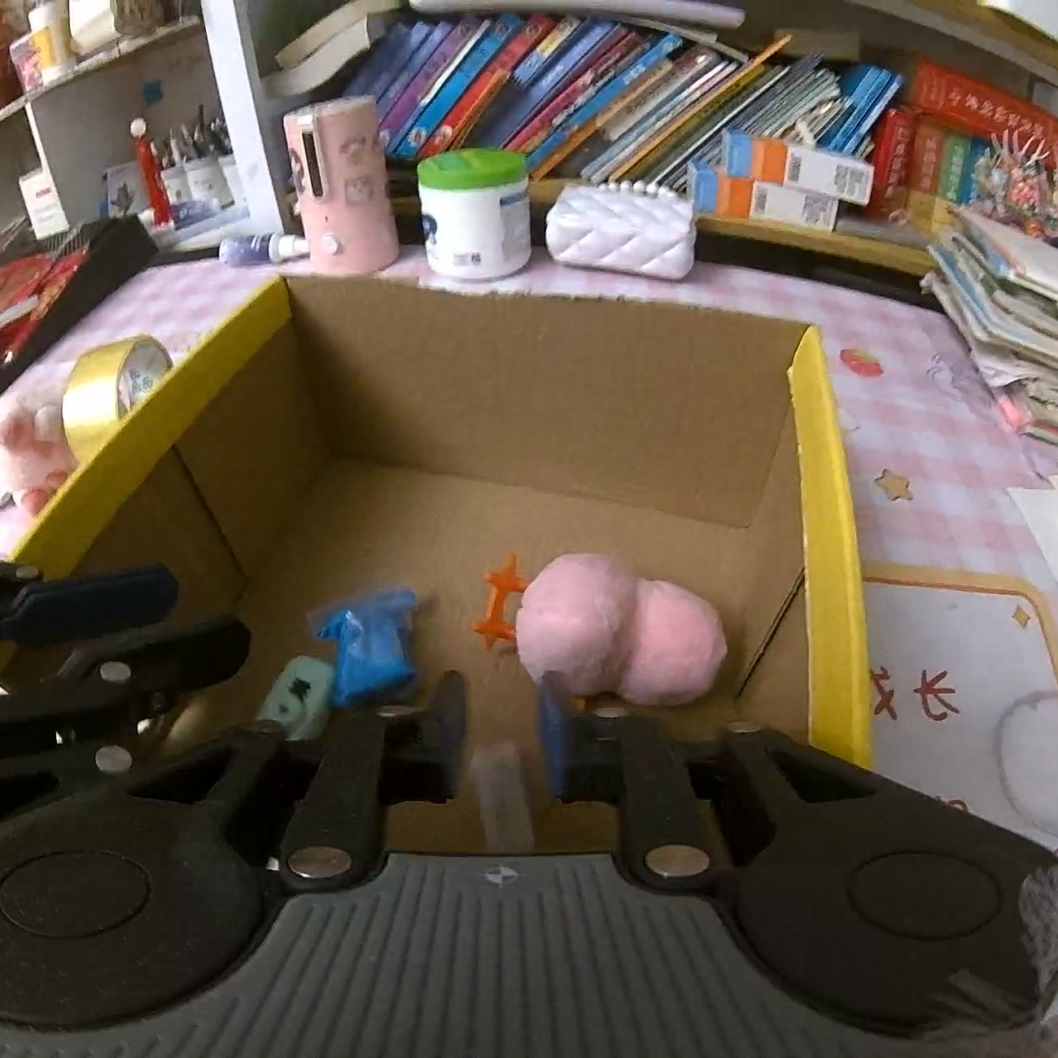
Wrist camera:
Question: Tell me how far into the scene the pink plush toy at x=643, y=640 sits, measured from the camera. Use m. Digits only.
Answer: 0.208

Question: How wide does the pink plush toy at x=643, y=640 measure? Use m. Digits only.
Answer: 0.044

